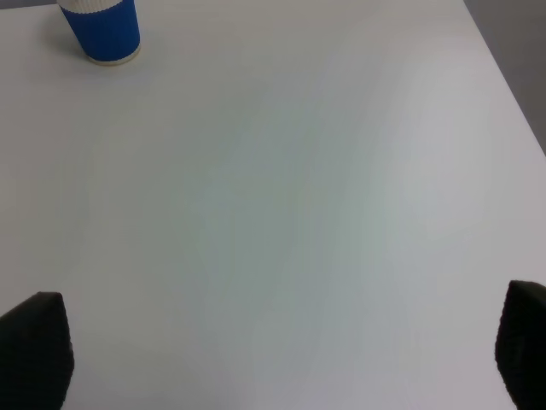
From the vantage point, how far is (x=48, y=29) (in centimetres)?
55.8

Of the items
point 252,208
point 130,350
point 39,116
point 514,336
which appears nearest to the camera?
point 514,336

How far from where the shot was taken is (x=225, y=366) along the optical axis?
319 mm

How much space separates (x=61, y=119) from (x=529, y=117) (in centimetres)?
42.5

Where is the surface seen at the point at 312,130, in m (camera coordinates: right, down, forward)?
(0.036, -0.068, 0.446)

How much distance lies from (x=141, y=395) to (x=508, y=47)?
48.8 cm

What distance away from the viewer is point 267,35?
1.755ft

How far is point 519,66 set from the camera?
521mm

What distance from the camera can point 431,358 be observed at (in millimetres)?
317

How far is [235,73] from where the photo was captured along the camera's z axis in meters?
0.498

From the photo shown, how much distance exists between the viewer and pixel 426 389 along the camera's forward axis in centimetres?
30.5

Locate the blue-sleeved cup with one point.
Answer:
(101, 30)

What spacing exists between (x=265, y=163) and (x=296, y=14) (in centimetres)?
21.7

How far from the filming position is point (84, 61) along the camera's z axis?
0.521 metres

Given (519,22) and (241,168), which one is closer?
(241,168)

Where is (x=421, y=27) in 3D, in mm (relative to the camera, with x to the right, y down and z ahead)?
(153, -184, 530)

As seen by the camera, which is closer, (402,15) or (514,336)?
(514,336)

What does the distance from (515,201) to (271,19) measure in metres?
0.314
